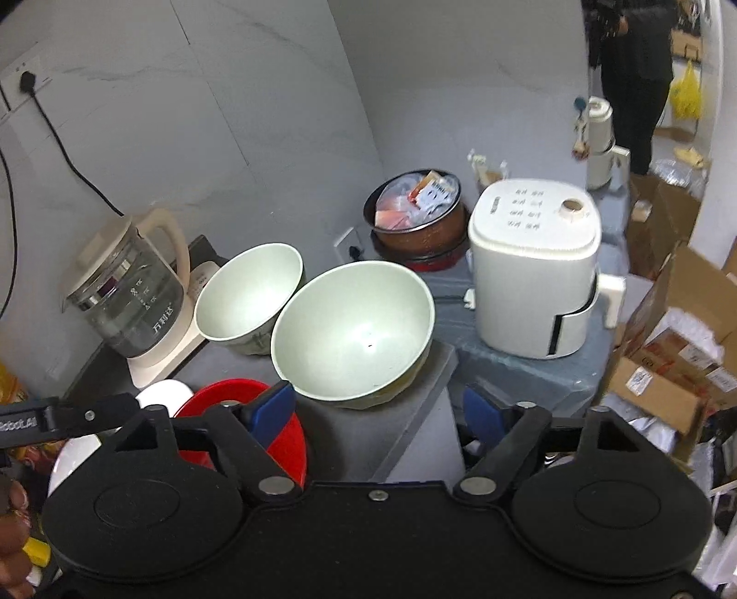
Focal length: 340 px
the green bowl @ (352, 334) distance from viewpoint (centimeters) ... 34.3
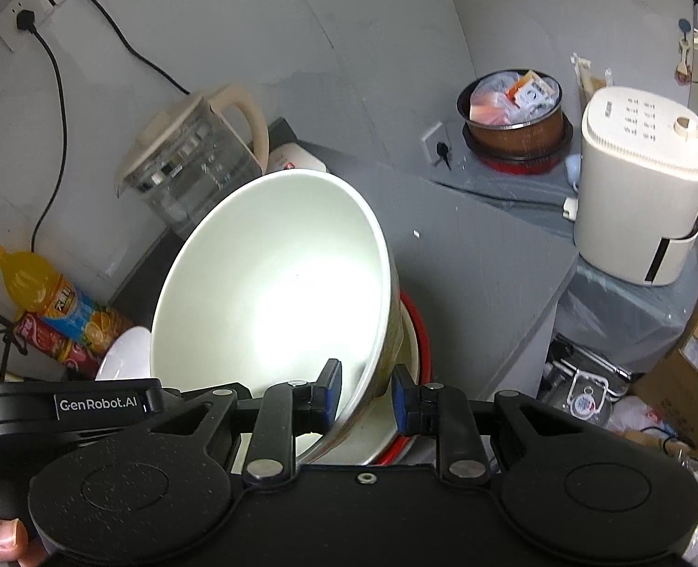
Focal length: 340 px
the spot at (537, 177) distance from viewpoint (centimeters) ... 57.2
